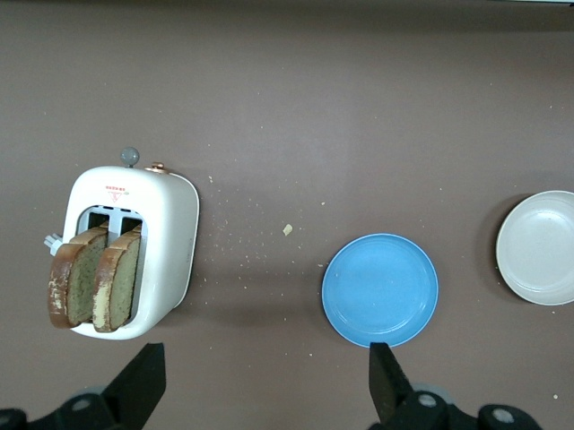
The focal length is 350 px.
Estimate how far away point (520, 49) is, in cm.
58.5
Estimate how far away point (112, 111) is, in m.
0.575
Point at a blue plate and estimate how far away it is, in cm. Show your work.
Pixel: (379, 289)
Endpoints: (321, 290), (438, 290)
Size in the image = 438 - 321 = 117 px
Actual size: about 19.8 cm
Depth = focal length * actual size / size in the image = 350 * 19.8 / 117 = 59.2 cm
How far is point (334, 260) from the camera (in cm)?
58.3
